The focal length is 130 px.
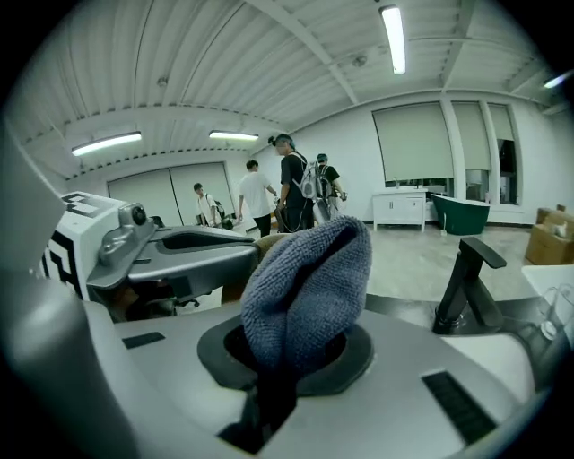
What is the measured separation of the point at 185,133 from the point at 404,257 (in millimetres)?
4577

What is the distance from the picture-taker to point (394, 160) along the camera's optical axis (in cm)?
226.8

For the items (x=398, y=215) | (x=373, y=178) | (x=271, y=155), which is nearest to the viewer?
(x=398, y=215)

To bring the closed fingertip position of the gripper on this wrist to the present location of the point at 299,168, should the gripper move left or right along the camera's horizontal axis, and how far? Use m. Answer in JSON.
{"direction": "right", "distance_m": 0.119}

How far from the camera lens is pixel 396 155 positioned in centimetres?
219.4

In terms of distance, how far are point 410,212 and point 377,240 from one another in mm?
852

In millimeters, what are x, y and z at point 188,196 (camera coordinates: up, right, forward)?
(933, -2901, 3391)

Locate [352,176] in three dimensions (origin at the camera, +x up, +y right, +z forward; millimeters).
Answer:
(1232, 1496, 2887)

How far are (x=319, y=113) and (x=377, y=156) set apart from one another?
1670 mm

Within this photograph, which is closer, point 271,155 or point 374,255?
point 374,255

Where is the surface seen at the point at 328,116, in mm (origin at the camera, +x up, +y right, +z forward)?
(2744, 988, 2665)

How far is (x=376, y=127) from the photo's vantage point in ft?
7.266

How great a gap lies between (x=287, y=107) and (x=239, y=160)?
2.633 meters

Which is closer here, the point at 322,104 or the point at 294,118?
the point at 322,104

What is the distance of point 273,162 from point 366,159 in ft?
8.911

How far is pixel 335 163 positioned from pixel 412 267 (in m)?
2.715

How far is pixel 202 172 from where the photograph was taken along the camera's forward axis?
11.798ft

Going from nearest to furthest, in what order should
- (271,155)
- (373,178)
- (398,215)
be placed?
1. (398,215)
2. (373,178)
3. (271,155)

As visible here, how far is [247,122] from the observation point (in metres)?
2.404

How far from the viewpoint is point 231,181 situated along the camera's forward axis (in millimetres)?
4194

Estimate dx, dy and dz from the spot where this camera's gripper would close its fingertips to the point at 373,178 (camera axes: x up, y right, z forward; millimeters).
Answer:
(1162, 1904, 2516)

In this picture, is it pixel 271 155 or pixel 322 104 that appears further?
pixel 271 155

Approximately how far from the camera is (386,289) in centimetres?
113.3

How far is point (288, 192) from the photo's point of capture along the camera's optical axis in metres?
1.415

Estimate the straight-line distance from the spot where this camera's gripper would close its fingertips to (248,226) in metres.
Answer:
4.738

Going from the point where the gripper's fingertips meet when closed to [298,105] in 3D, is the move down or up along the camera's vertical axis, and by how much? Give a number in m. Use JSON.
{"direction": "up", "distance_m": 2.696}

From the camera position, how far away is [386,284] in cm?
118.5
